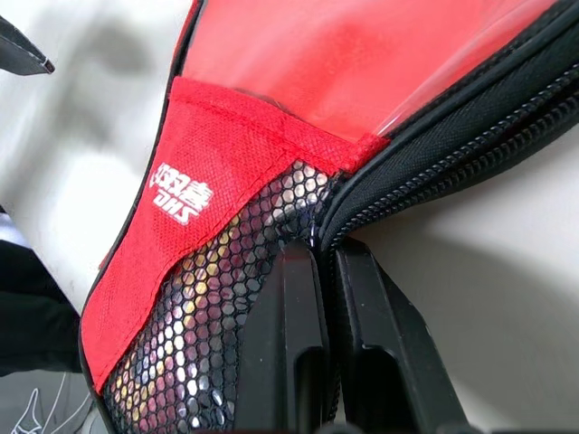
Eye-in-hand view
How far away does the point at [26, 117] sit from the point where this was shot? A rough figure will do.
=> 280mm
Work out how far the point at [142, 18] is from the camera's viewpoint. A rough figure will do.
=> 222mm
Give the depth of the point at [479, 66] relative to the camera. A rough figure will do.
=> 69mm
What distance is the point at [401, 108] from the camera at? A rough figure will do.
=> 96mm
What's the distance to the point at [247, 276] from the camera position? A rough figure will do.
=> 98mm
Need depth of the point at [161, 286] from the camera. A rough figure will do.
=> 115mm
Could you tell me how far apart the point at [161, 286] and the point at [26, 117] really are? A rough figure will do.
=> 255mm
